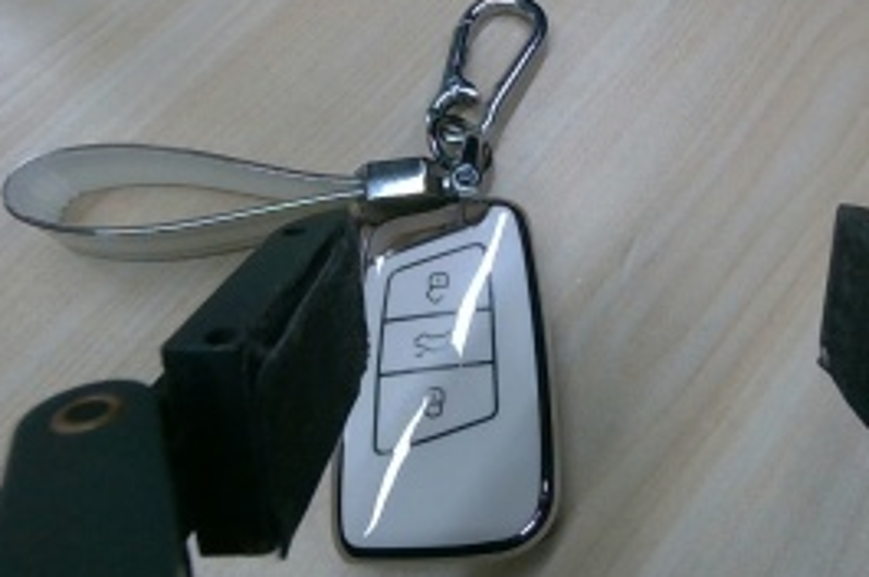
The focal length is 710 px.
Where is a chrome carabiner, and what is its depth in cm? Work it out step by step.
Pixel: (460, 139)
Edge pixels: (443, 74), (506, 102)
Apparent size = √((506 - 443)² + (102 - 74)²) = 69 px
Physical size ≈ 1.6 cm
Distance from the camera = focal length · physical size / apparent size = 710 · 1.6 / 69 = 16.5 cm
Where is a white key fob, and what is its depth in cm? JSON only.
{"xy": [447, 454], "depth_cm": 12.4}
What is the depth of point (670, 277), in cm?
15.3
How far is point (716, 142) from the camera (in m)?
0.167
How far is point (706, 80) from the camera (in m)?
0.174
